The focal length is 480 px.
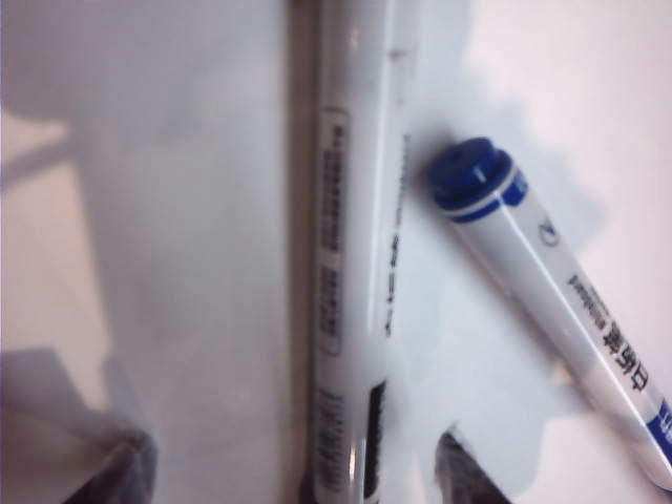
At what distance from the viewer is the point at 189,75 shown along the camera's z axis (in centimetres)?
7.7

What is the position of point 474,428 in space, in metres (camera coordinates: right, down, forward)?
(0.033, 0.045, 0.120)

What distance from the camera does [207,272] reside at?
90 millimetres

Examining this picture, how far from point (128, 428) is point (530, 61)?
0.107m

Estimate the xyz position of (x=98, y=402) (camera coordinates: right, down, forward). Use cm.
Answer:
(-4.8, 3.0, 9.5)

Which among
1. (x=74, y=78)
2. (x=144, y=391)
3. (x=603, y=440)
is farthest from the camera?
(x=603, y=440)

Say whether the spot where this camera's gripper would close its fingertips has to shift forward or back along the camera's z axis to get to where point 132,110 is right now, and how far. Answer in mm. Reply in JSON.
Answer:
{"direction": "back", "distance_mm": 18}

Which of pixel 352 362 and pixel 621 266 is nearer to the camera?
pixel 352 362

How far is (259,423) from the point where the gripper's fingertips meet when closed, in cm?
1.3

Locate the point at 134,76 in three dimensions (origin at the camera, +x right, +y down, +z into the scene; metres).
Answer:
(-0.033, -0.028, 0.076)

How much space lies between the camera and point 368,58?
0.070m

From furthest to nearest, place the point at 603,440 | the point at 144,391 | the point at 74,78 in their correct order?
the point at 603,440
the point at 144,391
the point at 74,78

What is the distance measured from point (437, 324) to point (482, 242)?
0.026m

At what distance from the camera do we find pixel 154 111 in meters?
0.078

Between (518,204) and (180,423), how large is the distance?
80mm

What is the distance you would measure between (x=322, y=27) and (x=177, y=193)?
0.037 m

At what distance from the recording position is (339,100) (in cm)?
7.3

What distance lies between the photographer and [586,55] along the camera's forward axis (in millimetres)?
91

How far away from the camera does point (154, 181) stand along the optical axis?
0.269 ft

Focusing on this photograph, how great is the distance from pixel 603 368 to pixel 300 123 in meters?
0.080

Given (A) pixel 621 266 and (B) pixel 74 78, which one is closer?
(B) pixel 74 78

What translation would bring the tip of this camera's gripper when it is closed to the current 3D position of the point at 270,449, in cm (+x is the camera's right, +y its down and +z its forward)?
(-0.7, 0.8, 1.2)

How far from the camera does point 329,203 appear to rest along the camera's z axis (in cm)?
8.0

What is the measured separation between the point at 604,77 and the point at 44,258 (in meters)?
0.108

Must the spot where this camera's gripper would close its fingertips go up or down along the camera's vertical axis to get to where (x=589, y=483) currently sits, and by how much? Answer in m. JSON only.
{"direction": "down", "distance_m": 0.030}

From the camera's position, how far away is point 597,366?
101 mm

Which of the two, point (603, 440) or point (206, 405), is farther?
point (603, 440)
